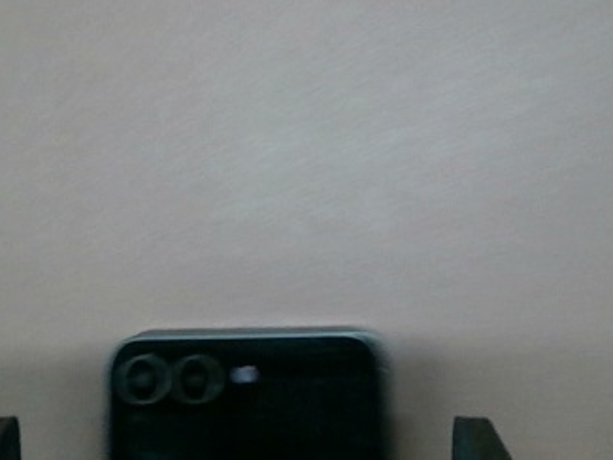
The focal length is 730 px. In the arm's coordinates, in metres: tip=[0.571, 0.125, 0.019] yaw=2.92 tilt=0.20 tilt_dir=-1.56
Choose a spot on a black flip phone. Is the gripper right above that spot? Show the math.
Black flip phone: pixel (249, 443)
Spot straight below the gripper: (244, 418)
Gap right in the image ~ 0.001 m
Gap up in the image ~ -0.006 m
Image right, in the arm's axes = (cos(yaw), sin(yaw)) = (cos(2.92), sin(2.92)) = (-0.976, 0.220)
Image up, in the arm's axes = (-sin(yaw), cos(yaw)) = (-0.220, -0.976)
Move = gap right * image right + gap up * image up = 0.001 * (-0.976, 0.220) + (-0.006) * (-0.220, -0.976) = (0.000, 0.006) m
Goal = tip + move = (0.571, 0.125) + (0.000, 0.006) = (0.571, 0.131) m
Distance to move = sqrt(0.000**2 + 0.006**2) = 0.006 m
Lined up (within 0.02 m)? 0.006 < 0.02, so yes
